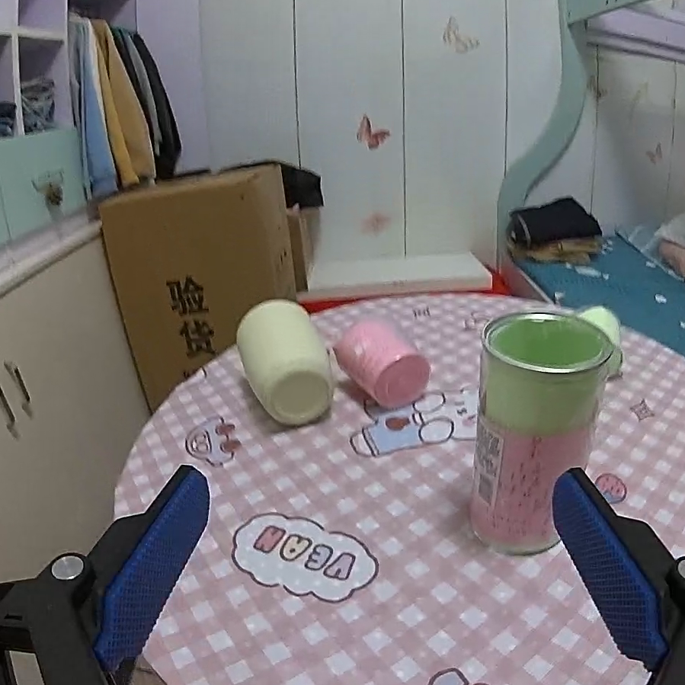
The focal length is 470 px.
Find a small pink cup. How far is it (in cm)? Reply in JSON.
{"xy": [386, 366], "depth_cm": 38.3}
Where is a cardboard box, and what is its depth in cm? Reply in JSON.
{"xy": [200, 250], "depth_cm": 106.6}
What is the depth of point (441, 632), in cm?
21.8
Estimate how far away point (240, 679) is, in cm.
19.2
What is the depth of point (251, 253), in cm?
108.2
